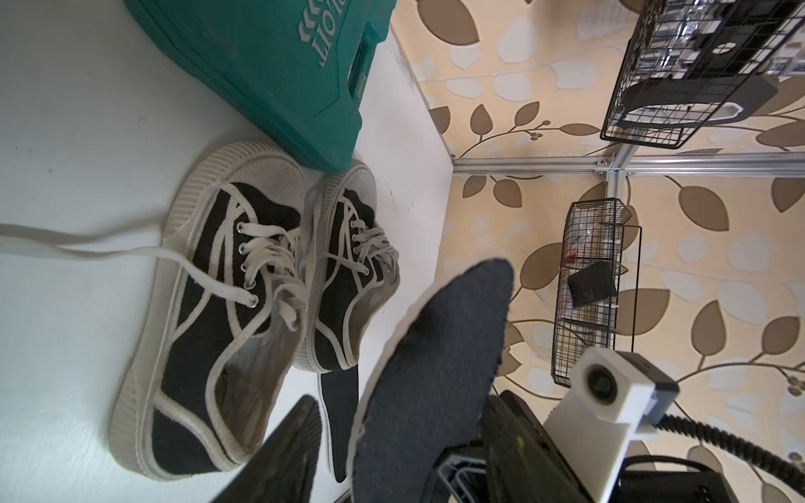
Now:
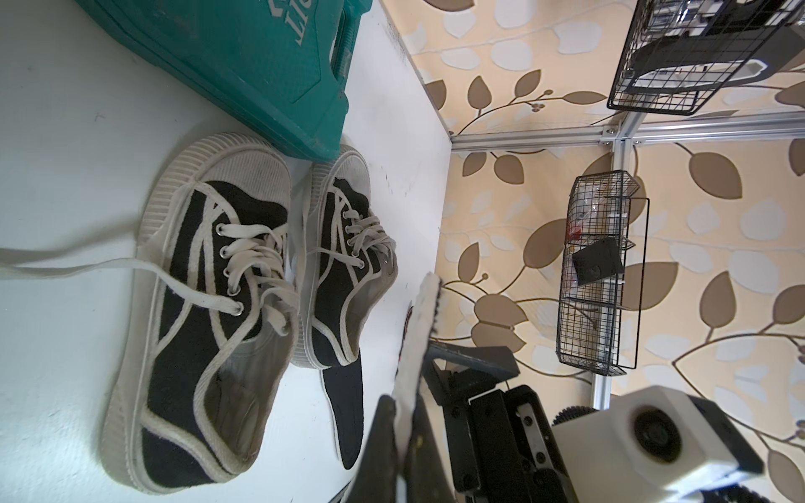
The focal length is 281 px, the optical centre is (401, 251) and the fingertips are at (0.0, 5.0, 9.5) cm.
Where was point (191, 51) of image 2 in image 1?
[230, 68]
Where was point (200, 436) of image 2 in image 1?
[208, 422]
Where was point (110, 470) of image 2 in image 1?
[117, 452]
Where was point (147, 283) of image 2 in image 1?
[170, 272]
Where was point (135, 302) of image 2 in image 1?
[156, 290]
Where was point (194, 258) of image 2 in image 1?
[216, 251]
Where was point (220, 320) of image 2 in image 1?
[235, 311]
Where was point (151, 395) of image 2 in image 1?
[166, 378]
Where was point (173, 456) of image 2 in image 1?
[182, 440]
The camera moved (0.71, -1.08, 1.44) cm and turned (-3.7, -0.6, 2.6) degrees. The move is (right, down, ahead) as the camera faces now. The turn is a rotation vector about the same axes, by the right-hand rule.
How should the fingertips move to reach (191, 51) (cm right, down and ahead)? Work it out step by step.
Match in image 1: (230, 68)
Lens distortion: small
Without the rotation = (230, 68) rotated by (3.7, 0.6, -2.6) degrees = (218, 51)
Disparity in x = 218 - 191 = 27 px
Pixels from centre = 218 - 401 = -183 px
Depth = (focal length * move right - pixels from centre * move ahead) / disparity = (281 * 0.71 - (-183) * 1.44) / 27 = (199.51 - (-263.52)) / 27 = 463.03 / 27 = 17.1 cm
Right of the camera ~ -12.8 cm
Down from the camera ~ -11.4 cm
Offset = (right, down, depth) - fingertips = (-12.8, -11.4, 17.1) - (0.0, 5.0, 9.5) = (-12.8, -16.4, 7.6) cm
Between the fingers? no
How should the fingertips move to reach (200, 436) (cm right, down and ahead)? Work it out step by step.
Match in image 1: (208, 422)
Lens distortion: small
Without the rotation = (208, 422) rotated by (3.7, 0.6, -2.6) degrees = (226, 405)
Disparity in y = 405 - 436 = -31 px
Pixels from centre = 405 - 251 = 154 px
Depth = (focal length * move down - pixels from centre * move ahead) / disparity = (281 * (-1.08) - 154 * 1.44) / (-31) = (-303.48 - 221.76) / (-31) = -525.24 / (-31) = 16.9 cm
Right of the camera ~ -12.2 cm
Down from the camera ~ 10.5 cm
Offset = (right, down, depth) - fingertips = (-12.2, 10.5, 16.9) - (0.0, 5.0, 9.5) = (-12.2, 5.5, 7.4) cm
Between the fingers? no
